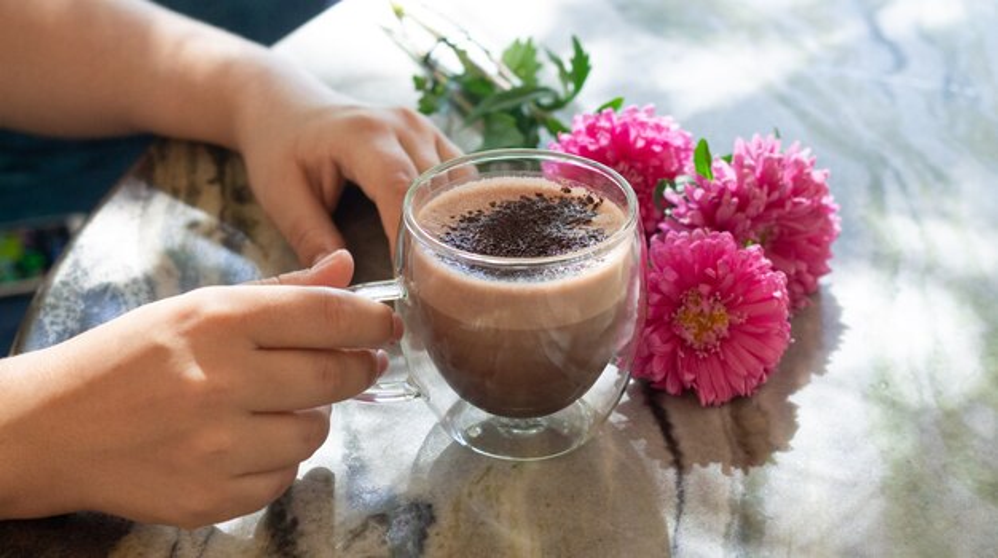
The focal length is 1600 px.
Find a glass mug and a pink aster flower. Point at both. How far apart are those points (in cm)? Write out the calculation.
Glass mug: pixel (517, 313), depth: about 53.5 cm
Pink aster flower: pixel (767, 209), depth: about 62.7 cm
Offset across the image: about 10.6 cm
Depth offset = 62.7 - 53.5 = 9.2 cm
Total distance = sqrt(offset across the image^2 + depth offset^2) = sqrt(10.6^2 + 9.2^2) = 14.0 cm
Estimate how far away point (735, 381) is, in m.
0.587
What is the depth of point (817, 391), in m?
0.599
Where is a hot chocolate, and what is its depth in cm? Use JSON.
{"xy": [518, 305], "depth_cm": 53.3}
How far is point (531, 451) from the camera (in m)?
0.573
